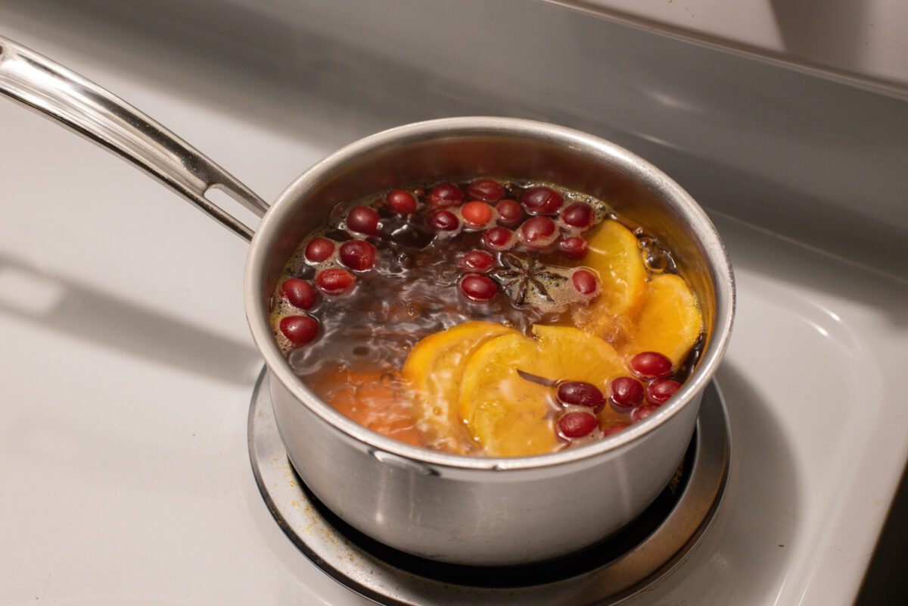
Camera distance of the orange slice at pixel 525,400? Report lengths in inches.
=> 20.1 inches
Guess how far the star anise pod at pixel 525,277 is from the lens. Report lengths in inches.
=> 22.1 inches
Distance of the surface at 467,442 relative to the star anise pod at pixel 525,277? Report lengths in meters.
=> 0.088 meters
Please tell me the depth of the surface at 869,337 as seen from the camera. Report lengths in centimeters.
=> 58.4 centimeters
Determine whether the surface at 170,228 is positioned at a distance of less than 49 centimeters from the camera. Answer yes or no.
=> no
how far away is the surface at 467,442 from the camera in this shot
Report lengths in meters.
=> 0.501 meters
